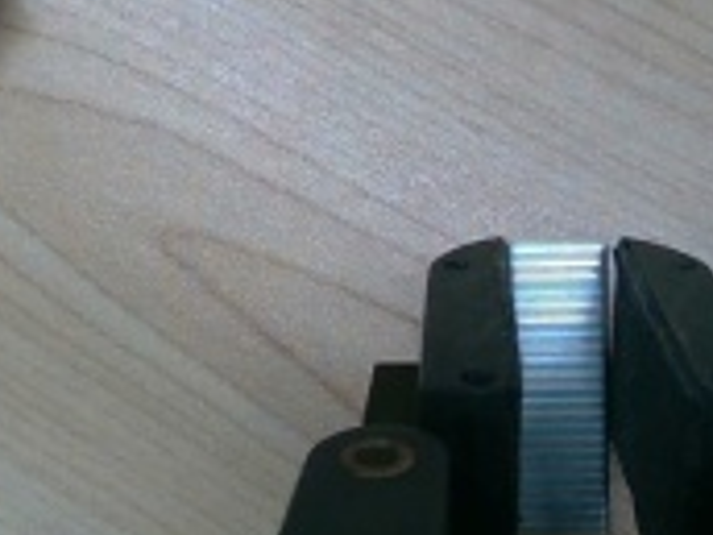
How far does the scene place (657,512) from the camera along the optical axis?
8.1cm

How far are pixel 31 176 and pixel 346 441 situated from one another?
0.072 m

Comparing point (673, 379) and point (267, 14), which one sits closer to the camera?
point (673, 379)

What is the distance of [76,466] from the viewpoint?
4.68 inches

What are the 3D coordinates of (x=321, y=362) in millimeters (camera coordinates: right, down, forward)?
(-4, 12, 117)

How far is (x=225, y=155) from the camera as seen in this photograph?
123mm

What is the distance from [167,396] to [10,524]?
0.081 ft

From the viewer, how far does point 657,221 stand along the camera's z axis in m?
0.114

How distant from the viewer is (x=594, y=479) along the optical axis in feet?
0.308

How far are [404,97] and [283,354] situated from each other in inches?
1.48

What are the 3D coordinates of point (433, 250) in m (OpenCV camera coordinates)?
(0.010, -0.002, 0.117)

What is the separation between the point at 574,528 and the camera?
100 millimetres

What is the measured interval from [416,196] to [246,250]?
0.076ft

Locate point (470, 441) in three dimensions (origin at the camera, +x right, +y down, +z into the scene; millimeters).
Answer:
(10, 15, 75)

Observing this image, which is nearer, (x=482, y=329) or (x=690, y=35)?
(x=482, y=329)

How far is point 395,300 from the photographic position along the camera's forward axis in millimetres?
117

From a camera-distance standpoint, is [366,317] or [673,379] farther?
[366,317]

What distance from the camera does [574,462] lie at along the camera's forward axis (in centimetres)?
9.4

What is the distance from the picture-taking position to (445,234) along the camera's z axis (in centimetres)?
11.8
